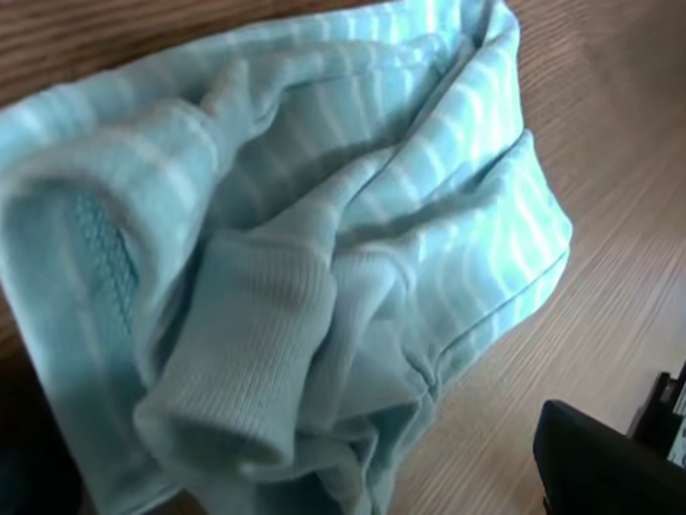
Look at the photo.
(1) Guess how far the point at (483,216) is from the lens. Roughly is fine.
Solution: 0.13 metres
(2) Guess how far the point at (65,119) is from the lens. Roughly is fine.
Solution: 0.08 metres
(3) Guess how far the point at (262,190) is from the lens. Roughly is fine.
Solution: 0.11 metres
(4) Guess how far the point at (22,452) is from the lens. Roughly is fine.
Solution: 0.07 metres
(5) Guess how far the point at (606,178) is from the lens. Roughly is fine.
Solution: 0.29 metres
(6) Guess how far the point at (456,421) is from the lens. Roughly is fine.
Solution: 0.20 metres
